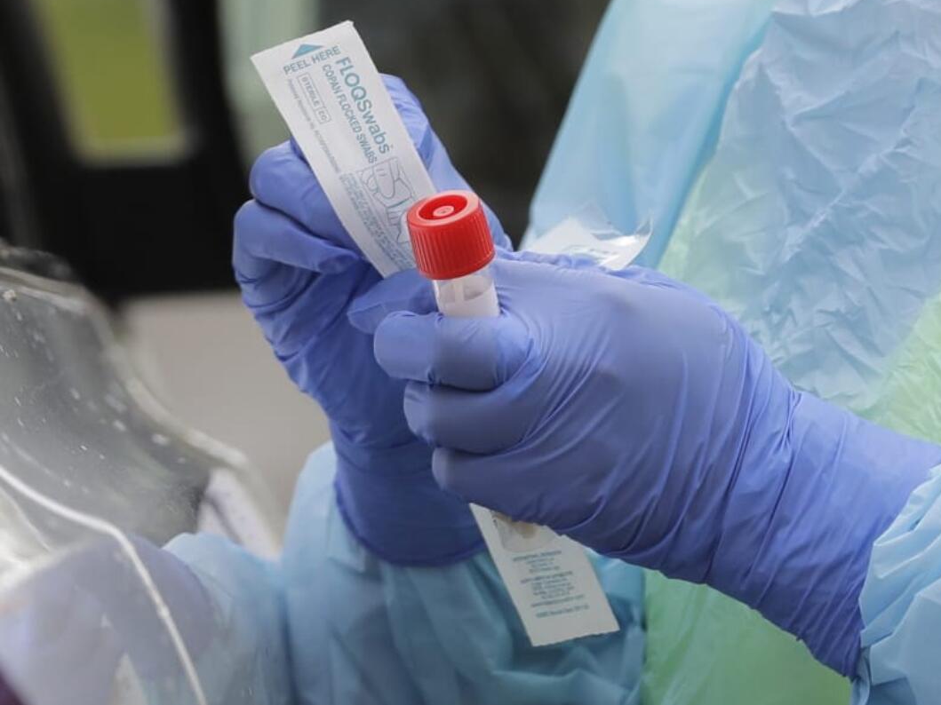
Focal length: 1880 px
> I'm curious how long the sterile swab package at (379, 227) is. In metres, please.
0.189
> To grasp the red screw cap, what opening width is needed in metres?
0.021
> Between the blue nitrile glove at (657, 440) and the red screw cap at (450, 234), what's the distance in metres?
0.092
